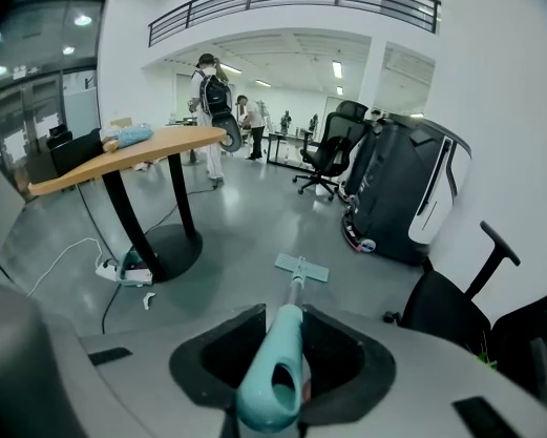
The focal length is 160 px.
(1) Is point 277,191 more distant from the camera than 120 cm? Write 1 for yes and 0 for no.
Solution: 1
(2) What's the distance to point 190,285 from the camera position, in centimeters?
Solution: It's about 84.4 cm away.
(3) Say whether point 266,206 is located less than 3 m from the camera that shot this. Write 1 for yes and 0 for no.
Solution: 1
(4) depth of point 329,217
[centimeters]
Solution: 156.4 cm or so.
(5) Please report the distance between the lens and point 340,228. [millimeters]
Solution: 1435 mm or so.
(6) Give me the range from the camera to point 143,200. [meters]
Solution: It's 1.606 m away.
